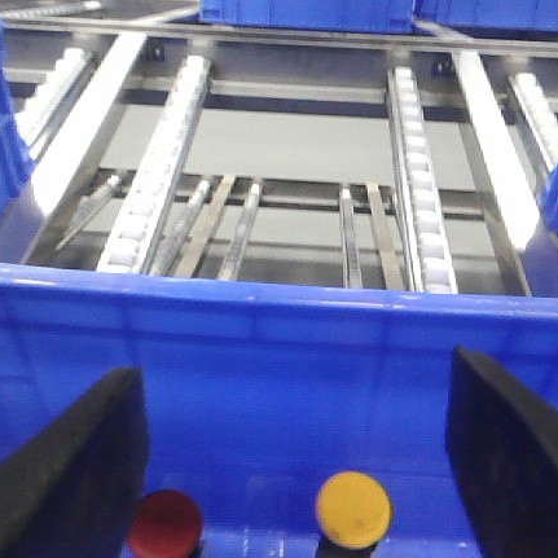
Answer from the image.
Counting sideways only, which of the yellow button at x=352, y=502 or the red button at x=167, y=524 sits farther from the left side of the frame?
the yellow button
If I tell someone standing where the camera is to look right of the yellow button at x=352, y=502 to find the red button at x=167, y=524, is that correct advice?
no
